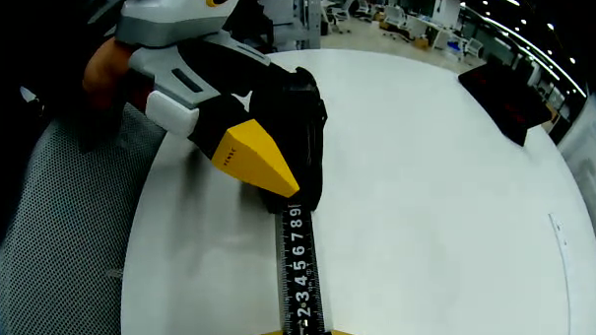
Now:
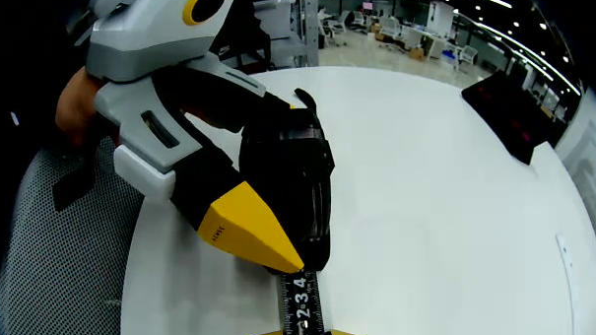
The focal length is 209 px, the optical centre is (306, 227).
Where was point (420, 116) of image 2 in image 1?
[414, 95]
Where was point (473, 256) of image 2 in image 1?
[462, 216]
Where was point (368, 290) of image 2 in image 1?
[362, 234]
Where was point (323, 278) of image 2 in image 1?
[320, 222]
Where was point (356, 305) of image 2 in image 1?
[350, 248]
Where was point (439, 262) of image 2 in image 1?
[429, 216]
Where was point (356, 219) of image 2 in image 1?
[350, 174]
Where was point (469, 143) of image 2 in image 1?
[462, 121]
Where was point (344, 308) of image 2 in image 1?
[339, 250]
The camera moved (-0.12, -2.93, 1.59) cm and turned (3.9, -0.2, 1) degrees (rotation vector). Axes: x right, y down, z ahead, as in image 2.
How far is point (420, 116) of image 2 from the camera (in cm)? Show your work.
Match in image 1: (414, 95)
Lens distortion: too large to triangulate
Depth by eye ≈ 24.3 cm
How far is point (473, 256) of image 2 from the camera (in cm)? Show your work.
Match in image 1: (462, 216)
Lens distortion: too large to triangulate
Depth by eye ≈ 14.6 cm
